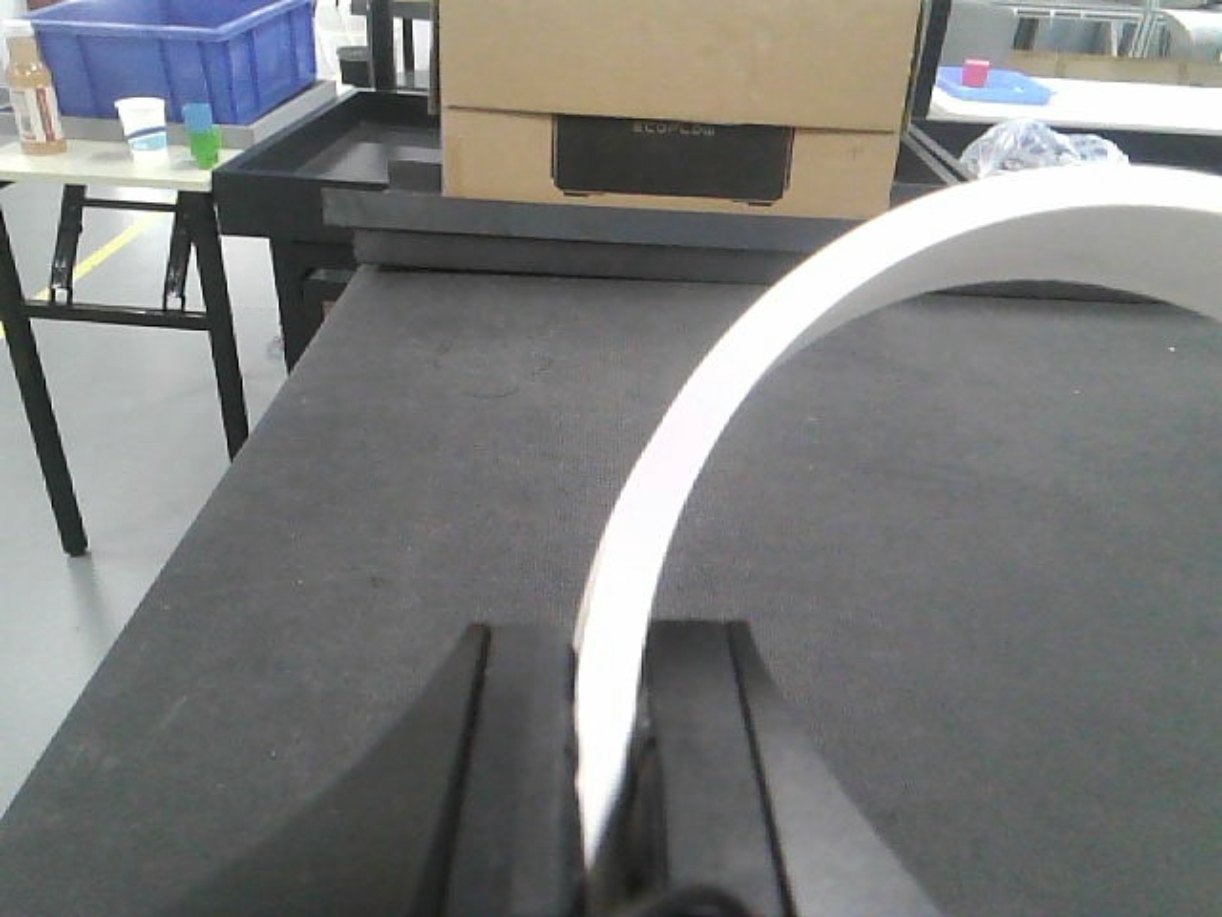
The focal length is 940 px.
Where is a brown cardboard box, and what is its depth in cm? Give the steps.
Location: (825, 65)
Endpoints: (442, 65), (909, 65)
Size in the image = 909 - 442 = 467 px
Physical size ≈ 46.0 cm
Depth = focal length * physical size / size in the image = 940 * 46.0 / 467 = 92.6 cm
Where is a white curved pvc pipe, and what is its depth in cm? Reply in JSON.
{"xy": [1121, 228], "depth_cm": 13.4}
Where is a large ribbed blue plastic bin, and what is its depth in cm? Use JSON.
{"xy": [239, 56], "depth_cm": 153.7}
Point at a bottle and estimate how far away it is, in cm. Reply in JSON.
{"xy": [31, 90], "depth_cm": 143.9}
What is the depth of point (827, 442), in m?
0.734
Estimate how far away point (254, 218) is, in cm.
141.9
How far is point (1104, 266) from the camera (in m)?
0.148
